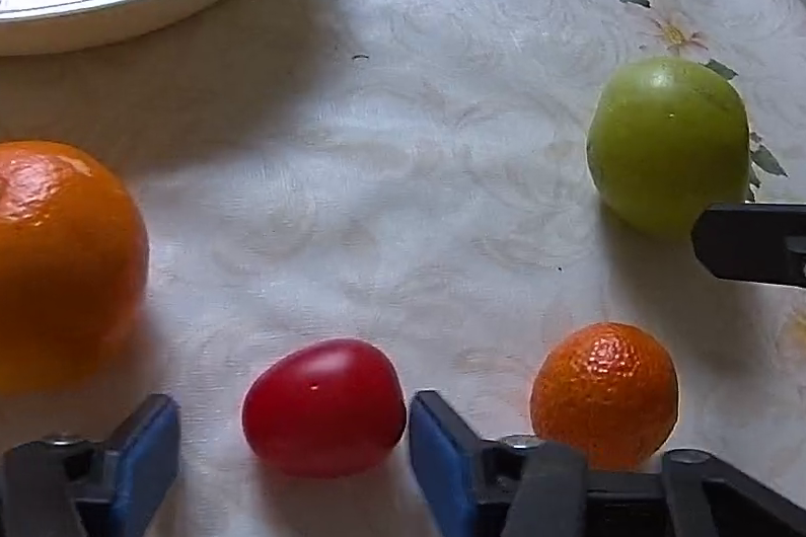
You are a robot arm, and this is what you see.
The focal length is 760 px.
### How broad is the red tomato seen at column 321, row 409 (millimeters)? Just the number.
34

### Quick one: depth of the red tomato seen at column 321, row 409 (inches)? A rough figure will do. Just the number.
6

